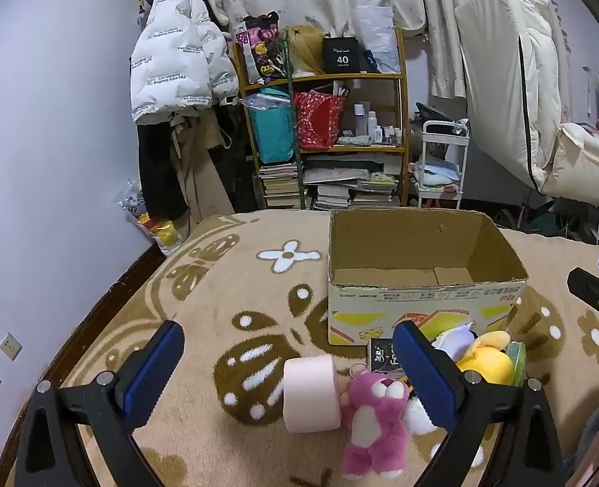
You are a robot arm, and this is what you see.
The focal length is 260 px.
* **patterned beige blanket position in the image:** (218, 311)
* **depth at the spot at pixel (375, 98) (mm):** 1096
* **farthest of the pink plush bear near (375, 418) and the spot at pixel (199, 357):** spot at pixel (199, 357)
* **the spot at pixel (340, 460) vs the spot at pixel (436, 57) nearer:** spot at pixel (340, 460)
